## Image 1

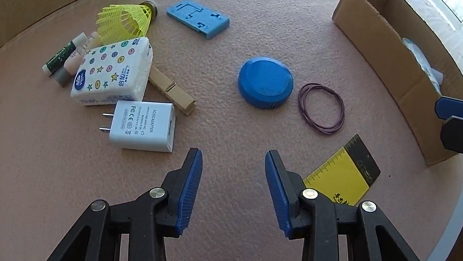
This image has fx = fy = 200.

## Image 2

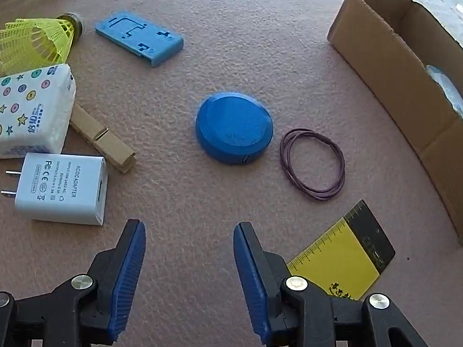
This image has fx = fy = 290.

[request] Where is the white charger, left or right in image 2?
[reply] left
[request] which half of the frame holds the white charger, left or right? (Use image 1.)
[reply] left
